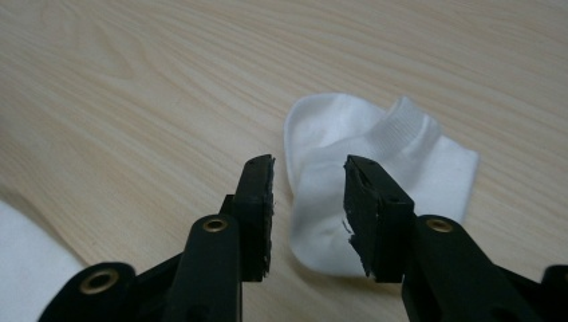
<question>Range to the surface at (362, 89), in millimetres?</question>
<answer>190 millimetres</answer>
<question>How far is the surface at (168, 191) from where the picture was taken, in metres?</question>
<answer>0.157 metres</answer>
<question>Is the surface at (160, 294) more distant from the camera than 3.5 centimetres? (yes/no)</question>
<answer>yes</answer>
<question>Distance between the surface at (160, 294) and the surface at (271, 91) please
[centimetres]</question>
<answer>14.9 centimetres</answer>
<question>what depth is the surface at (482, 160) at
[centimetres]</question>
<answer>16.5 centimetres</answer>
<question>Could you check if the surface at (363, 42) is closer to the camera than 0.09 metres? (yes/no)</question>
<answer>no</answer>
